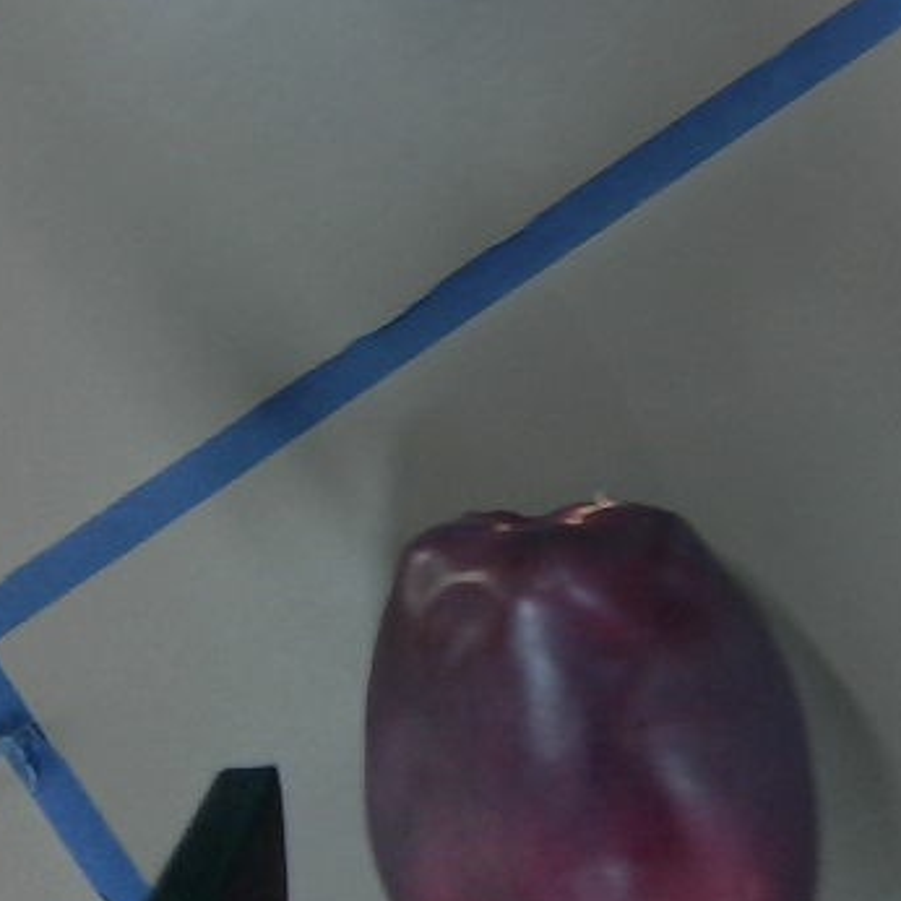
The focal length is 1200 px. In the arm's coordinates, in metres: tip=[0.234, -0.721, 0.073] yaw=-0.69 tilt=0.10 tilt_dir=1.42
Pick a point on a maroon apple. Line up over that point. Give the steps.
Maroon apple: at (592, 800)
Spot straight below the gripper: (639, 695)
Gap right in the image ≈ -0.007 m
Gap up in the image ≈ -0.016 m
Image right, in the arm's axes = (cos(yaw), sin(yaw)) = (cos(-0.69), sin(-0.69)) = (0.771, -0.637)
Image up, in the arm's axes = (-sin(yaw), cos(yaw)) = (0.637, 0.771)
Move = gap right × image right + gap up × image up = -0.007 × (0.771, -0.637) + (-0.016) × (0.637, 0.771) = (-0.016, -0.008) m
Goal = tip + move = (0.234, -0.721) + (-0.016, -0.008) = (0.218, -0.729) m
Length of the move = √((-0.016)² + (-0.008)²) = 0.018 m
Lined up before the move (within 0.02 m)? 0.018 < 0.02, so yes
